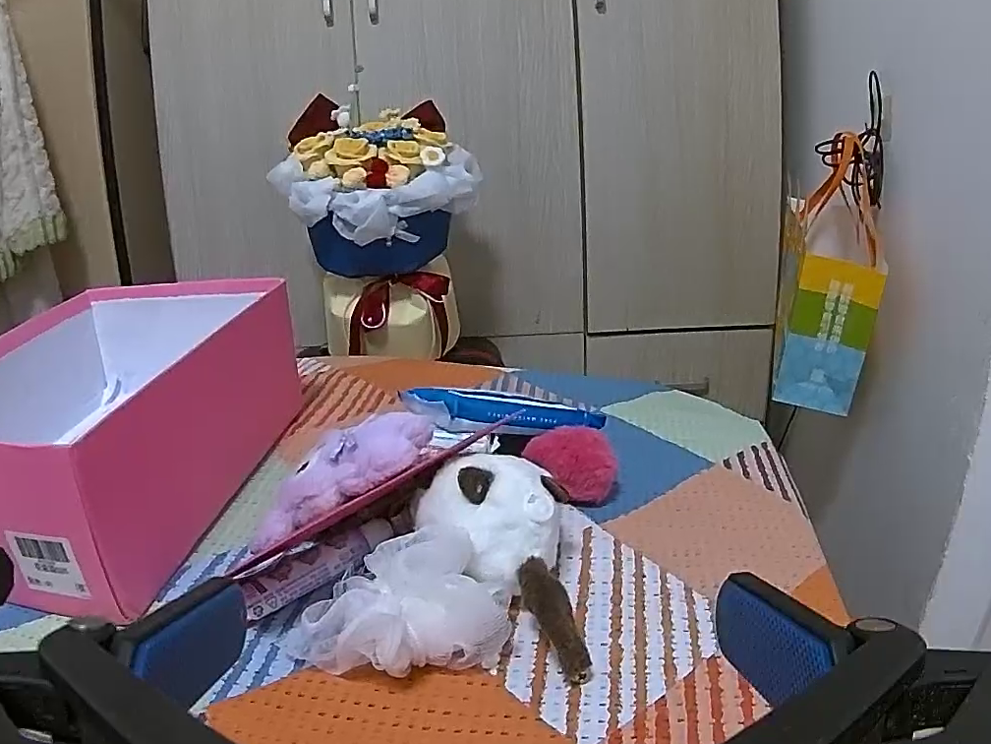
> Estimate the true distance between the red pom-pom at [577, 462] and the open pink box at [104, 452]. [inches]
10 in
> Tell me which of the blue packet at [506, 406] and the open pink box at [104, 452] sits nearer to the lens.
the open pink box
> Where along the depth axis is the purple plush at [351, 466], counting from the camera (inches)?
16 in
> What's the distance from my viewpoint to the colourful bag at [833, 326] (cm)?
77 cm
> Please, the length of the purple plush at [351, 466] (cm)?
11 cm
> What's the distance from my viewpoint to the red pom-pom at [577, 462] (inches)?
17 in
